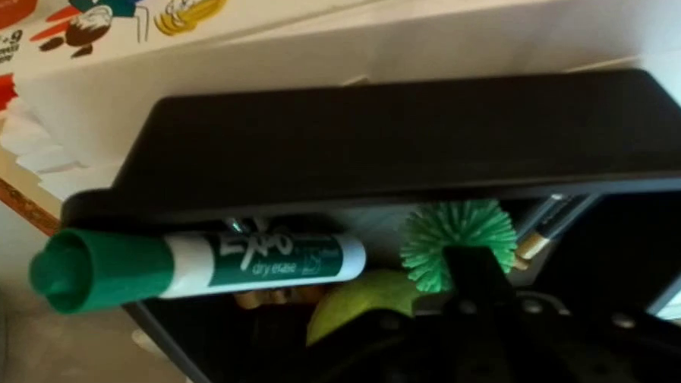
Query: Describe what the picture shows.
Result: A close-up of a dark container holding assorted items, with a dry erase pen, a spiky ball and a rounded yellow-green object visible near dark gripper parts.
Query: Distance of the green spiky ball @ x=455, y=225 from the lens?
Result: 167 mm
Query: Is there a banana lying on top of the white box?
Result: No, no banana there.
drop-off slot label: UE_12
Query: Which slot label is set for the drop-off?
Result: UE_12
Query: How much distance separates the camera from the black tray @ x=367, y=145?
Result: 137 mm
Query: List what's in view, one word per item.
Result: marker, ball, bin, box, gripper
